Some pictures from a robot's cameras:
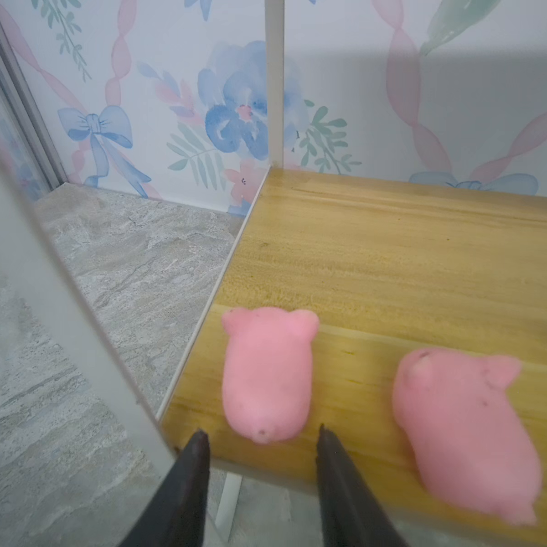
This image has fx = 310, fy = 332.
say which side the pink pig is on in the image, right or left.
right
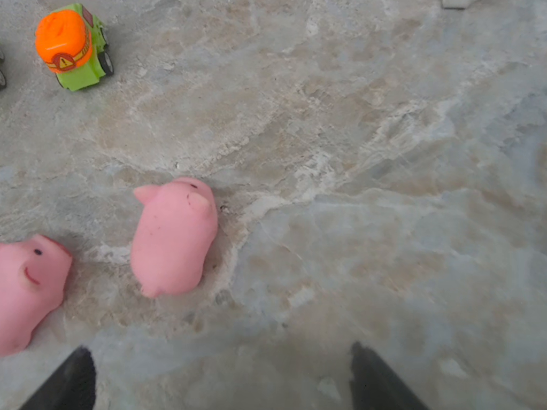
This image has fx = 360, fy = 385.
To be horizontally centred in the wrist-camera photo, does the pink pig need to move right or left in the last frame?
right
